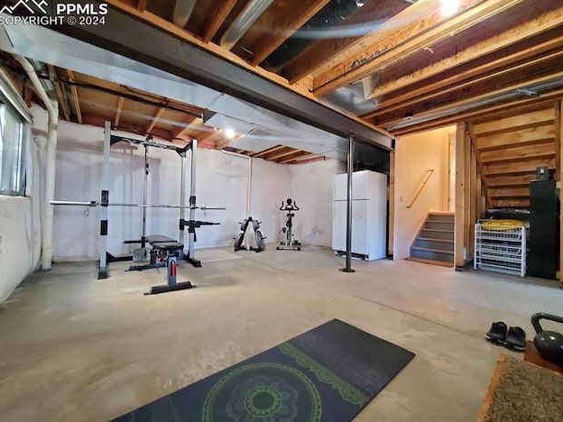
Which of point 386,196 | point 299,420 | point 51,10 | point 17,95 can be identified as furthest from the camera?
point 386,196

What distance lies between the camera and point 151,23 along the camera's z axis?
1.95 m

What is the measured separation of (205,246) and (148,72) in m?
4.20

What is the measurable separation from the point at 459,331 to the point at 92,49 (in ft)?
12.7

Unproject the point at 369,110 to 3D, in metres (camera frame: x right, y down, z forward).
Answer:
(1.43, -1.63, 3.79)

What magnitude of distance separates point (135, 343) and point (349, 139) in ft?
12.8

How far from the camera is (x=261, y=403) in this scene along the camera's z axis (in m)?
1.15

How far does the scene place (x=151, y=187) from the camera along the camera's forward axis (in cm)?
507

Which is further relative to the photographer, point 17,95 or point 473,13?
point 17,95

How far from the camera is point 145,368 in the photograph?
1.42 m

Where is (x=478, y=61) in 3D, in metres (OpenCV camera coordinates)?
(2.25, -1.71, 2.65)

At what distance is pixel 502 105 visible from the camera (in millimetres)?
3444

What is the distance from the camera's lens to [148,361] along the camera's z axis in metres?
1.48

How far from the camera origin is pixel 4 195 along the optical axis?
2536 millimetres

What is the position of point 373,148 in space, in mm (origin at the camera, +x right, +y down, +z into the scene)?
(2137, -1452, 5396)

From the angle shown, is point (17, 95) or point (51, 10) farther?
point (17, 95)

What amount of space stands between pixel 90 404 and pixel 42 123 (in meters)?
4.35

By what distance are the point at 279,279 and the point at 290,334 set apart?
1.48 meters

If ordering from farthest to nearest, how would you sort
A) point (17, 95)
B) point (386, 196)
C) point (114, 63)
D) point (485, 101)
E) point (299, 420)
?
point (386, 196), point (485, 101), point (17, 95), point (114, 63), point (299, 420)

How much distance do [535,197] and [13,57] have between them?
7070mm

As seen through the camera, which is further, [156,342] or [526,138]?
[526,138]

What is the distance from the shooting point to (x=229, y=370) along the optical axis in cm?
139

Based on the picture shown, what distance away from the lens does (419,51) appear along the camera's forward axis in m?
2.54
